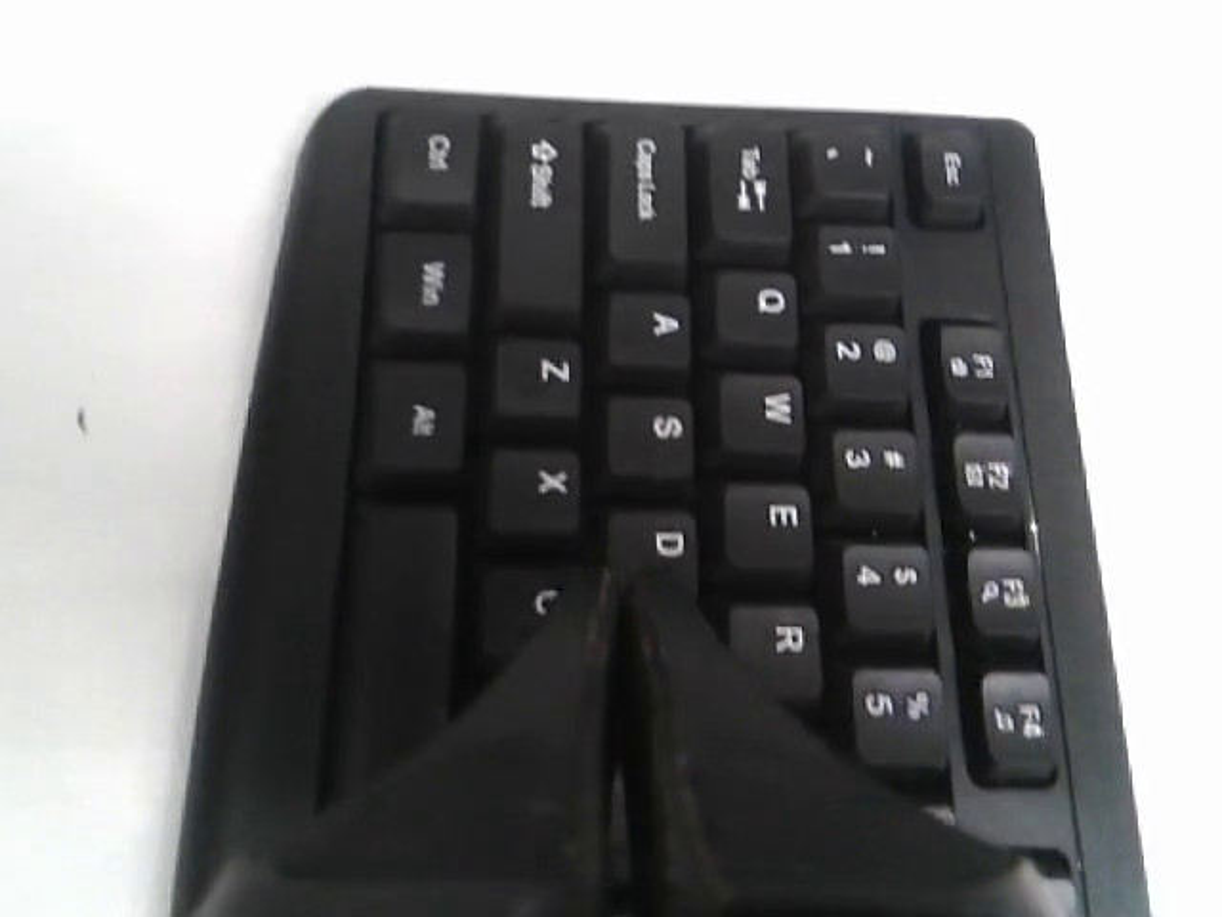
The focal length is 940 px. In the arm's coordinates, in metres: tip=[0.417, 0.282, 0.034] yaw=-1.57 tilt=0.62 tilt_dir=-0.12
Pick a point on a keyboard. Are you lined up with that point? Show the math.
Keyboard: pixel (739, 352)
Going straight down, the gripper lands at: (601, 681)
Offset right in the image ≈ 0.024 m
Offset up in the image ≈ 0.055 m
Image right, in the arm's axes = (cos(yaw), sin(yaw)) = (cos(-1.57), sin(-1.57)) = (0.001, -1.000)
Image up, in the arm's axes = (-sin(yaw), cos(yaw)) = (1.000, 0.001)
Move = offset right × image right + offset up × image up = 0.024 × (0.001, -1.000) + 0.055 × (1.000, 0.001) = (0.055, -0.024) m
Target = tip + move = (0.417, 0.282) + (0.055, -0.024) = (0.472, 0.258) m
Distance to move = √(0.055² + (-0.024)²) = 0.060 m
Lined up (within 0.02 m)? 0.060 ≥ 0.02, so no
